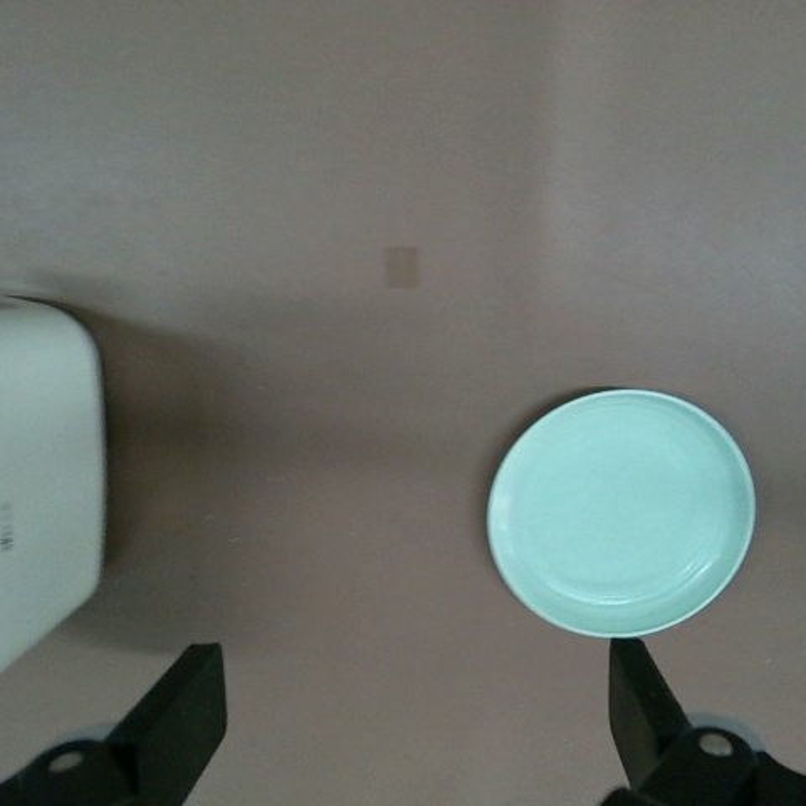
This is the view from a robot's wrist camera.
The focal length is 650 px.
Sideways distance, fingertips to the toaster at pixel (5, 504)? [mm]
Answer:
266 mm to the left
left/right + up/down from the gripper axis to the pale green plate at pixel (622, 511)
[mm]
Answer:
134 mm to the right, 46 mm down
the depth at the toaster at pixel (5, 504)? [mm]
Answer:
390 mm
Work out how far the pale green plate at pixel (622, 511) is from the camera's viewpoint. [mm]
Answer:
504 mm
